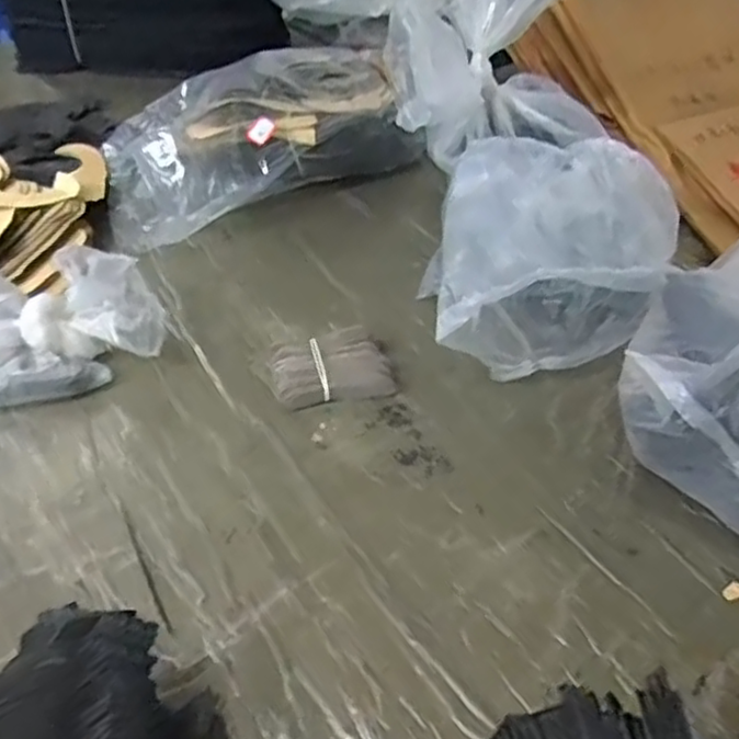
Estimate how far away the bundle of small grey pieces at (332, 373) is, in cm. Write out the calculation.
Edges: (270, 378), (389, 358)
True size ≈ 9.7 cm
Apparent size = √((389 - 270)² + (378 - 358)²) = 121 px
Focal length ≈ 740 px
Distance = focal length · true size / apparent size = 740 · 9.7 / 121 = 59.3 cm
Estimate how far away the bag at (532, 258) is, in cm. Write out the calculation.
Edges: (431, 259), (672, 258)
True size ≈ 20.1 cm
Apparent size = √((672 - 431)² + (259 - 258)²) = 241 px
Distance = focal length · true size / apparent size = 740 · 20.1 / 241 = 61.7 cm
